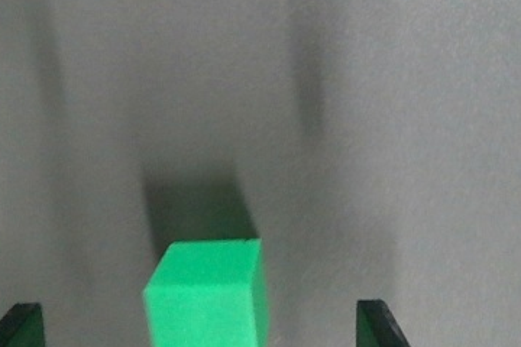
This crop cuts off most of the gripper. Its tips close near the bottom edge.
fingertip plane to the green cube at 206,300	0.5 inches.
